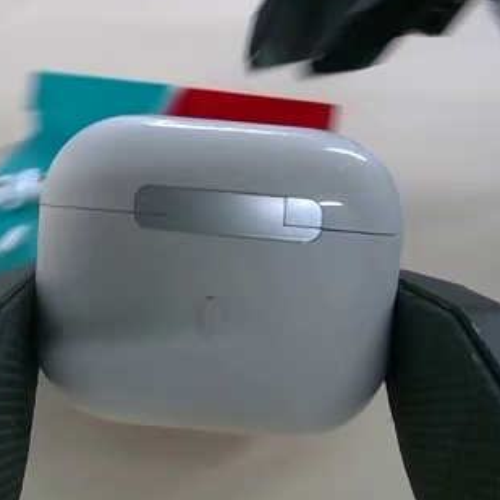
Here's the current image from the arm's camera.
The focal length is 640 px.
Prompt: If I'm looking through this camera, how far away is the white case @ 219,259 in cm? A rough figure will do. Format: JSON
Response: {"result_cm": 9}

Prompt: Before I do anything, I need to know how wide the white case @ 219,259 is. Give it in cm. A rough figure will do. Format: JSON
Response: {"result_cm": 5}

